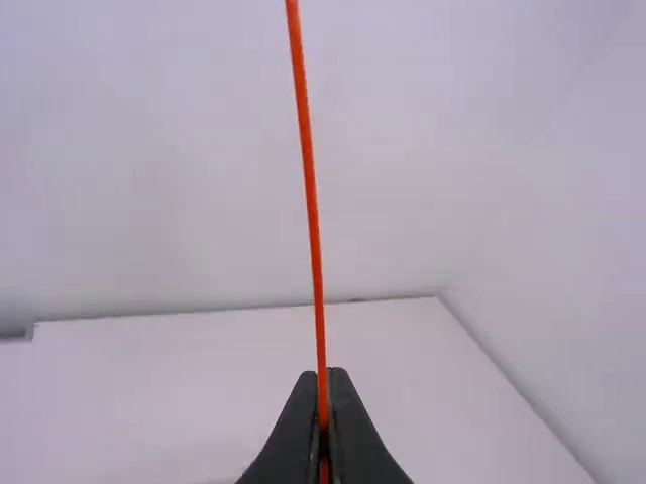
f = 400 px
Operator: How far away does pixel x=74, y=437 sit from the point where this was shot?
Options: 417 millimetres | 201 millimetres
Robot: 417 millimetres
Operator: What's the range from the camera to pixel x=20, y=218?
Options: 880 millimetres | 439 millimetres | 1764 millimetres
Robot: 439 millimetres
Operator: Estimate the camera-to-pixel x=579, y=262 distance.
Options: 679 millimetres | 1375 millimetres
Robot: 679 millimetres
